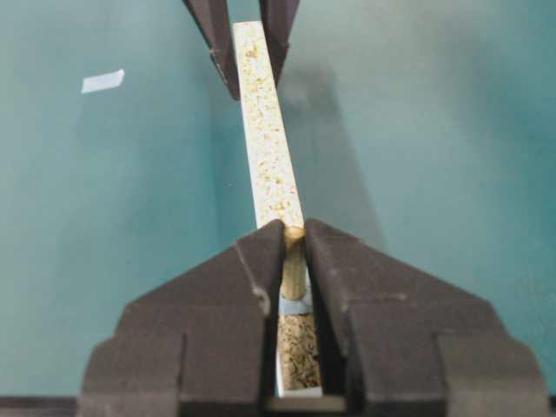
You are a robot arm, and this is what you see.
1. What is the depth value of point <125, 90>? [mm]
312mm, roughly.
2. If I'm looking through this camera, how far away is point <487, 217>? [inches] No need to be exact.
It's 9in away.
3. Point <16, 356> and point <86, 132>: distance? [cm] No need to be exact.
13cm or so.
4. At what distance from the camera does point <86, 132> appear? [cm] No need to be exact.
29cm from the camera.
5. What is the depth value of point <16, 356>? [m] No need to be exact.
Its depth is about 0.21m.
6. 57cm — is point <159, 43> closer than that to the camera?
Yep.
